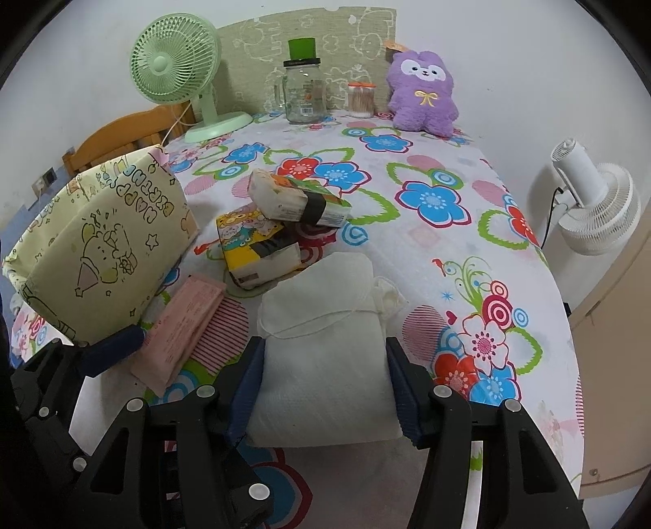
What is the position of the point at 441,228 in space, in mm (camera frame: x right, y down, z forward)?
(107, -45, 206)

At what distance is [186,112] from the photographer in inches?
20.83

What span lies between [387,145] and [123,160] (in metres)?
0.349

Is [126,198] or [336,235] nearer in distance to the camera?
[126,198]

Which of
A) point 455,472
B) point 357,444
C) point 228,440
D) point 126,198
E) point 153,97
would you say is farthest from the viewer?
point 153,97

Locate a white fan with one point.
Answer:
[594, 204]

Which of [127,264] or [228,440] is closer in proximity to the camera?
[228,440]

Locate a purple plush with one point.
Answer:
(423,90)

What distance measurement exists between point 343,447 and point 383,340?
62 millimetres

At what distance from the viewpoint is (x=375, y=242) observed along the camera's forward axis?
0.649 feet

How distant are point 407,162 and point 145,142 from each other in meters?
0.858

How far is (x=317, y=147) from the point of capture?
1.112 feet

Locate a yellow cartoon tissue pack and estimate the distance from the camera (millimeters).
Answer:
(256, 248), 166 millimeters

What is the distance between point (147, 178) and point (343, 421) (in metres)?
0.199

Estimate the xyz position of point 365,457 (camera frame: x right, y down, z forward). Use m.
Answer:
(0.022, 0.090, 0.103)

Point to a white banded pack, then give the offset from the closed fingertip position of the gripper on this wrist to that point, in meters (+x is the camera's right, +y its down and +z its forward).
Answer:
[297,200], offset (-0.019, -0.091, 0.037)

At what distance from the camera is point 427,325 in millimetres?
148

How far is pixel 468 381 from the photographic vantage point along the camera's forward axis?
0.122 metres

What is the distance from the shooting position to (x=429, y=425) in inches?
2.53

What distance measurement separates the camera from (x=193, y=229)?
21.2cm

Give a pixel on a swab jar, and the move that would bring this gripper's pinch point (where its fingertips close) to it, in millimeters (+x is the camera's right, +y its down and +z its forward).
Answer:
(360, 100), offset (76, -408, 292)

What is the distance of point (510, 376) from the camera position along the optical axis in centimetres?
11.8

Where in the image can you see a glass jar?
(303, 90)
